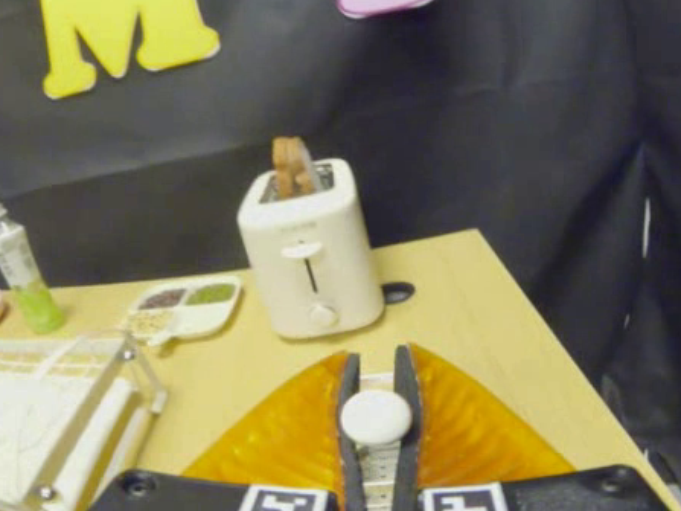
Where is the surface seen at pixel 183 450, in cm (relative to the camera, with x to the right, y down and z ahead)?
(-13.2, 19.5, 36.9)

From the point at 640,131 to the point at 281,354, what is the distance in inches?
28.62

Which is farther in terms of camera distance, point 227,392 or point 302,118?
point 302,118

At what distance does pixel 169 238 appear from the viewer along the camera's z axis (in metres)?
0.83

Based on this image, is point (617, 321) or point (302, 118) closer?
point (302, 118)

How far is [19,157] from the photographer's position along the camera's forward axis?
0.75 metres

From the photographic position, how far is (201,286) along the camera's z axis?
68.9cm

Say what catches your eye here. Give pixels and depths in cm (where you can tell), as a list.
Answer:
- bottle (15,258): 58.0 cm
- worktop (462,301): 54.9 cm
- spoon (377,418)

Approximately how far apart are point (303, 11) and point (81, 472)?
74.2cm

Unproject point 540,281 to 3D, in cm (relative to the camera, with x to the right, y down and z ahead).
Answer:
(36.9, 6.8, 87.0)

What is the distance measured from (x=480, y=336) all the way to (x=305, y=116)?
0.48m

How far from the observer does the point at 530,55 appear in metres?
0.69

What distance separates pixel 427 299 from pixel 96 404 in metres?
0.38

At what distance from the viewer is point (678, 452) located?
0.80 meters

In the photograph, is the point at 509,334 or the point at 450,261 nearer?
the point at 509,334

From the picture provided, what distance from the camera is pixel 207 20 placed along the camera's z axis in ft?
2.20

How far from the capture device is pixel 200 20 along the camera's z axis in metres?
0.67

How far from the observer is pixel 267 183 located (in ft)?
1.89
